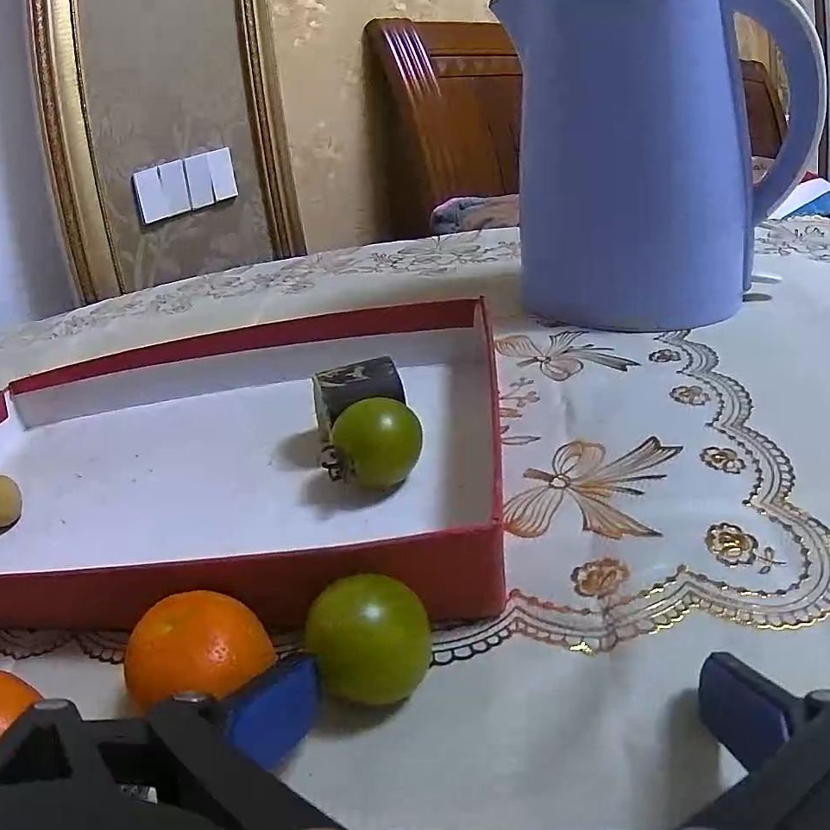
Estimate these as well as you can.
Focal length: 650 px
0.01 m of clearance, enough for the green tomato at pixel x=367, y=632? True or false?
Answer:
False.
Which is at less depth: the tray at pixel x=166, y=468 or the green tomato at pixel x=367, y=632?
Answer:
Should be the green tomato.
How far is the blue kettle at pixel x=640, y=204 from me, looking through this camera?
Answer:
About 32.9 cm from the camera.
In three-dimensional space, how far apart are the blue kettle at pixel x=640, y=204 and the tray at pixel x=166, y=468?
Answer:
Straight line: 28.5 cm.
